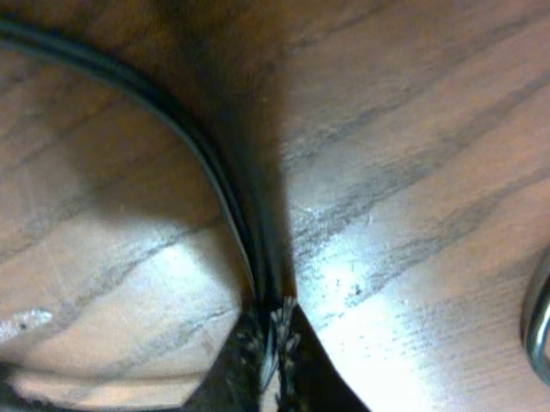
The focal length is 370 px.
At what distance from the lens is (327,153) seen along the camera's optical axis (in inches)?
2.75

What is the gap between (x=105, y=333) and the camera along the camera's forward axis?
0.311ft

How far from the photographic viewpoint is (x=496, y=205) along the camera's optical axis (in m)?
0.081

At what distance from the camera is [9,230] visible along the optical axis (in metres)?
0.074

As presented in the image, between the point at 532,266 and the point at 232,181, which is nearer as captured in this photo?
the point at 232,181

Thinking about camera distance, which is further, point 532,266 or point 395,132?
point 532,266

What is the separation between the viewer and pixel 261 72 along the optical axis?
0.060 m

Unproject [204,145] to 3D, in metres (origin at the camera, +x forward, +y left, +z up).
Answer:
(0.066, 0.013, 0.011)

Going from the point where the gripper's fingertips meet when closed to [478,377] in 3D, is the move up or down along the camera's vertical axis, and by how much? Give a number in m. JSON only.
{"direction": "down", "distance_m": 0.021}

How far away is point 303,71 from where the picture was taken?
0.061 m

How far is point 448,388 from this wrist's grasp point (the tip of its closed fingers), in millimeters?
73

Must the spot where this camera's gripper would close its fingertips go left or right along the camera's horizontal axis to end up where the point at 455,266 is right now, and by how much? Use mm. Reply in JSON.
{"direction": "right", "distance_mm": 47}

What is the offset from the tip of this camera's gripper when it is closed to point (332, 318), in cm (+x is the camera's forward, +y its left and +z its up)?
(0.3, -1.9, 0.5)

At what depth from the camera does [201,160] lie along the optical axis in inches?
2.67

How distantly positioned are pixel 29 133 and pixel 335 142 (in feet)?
0.177

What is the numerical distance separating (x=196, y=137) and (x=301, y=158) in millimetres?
20

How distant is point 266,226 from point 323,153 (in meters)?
0.020

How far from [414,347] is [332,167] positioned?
0.223 ft

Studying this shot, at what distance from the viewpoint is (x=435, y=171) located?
74 mm

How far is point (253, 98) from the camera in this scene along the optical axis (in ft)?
0.204

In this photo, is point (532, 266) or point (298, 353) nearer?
point (298, 353)

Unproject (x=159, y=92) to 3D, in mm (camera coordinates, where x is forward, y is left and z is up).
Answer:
(60, 19, 19)

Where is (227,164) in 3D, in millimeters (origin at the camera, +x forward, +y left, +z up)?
(69, 9, 8)
